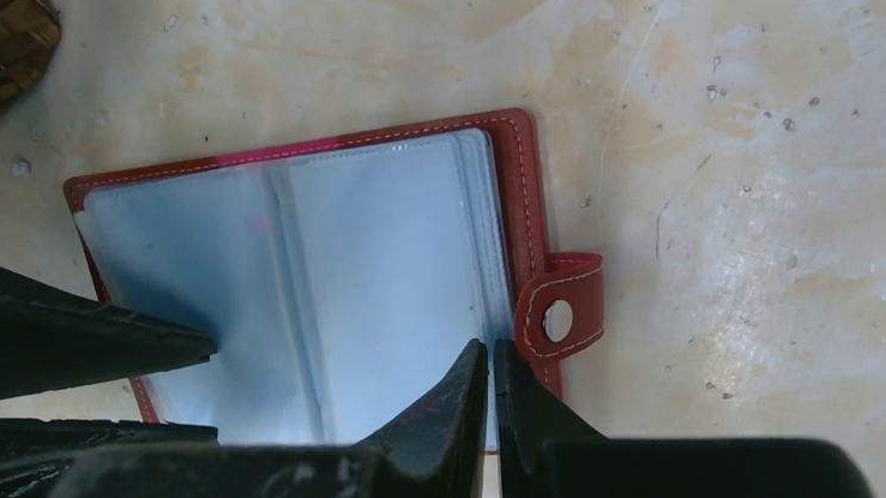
How far does the TCP still need to travel forward to reach the level of the woven basket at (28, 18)? (Unit: metres)

0.087

Are the gripper and the red card holder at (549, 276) aligned to within 0.017 metres? Return a boolean.

False

What lateral offset separates the woven basket from the gripper's fingertips? (Unit: metres)

0.147 to the left

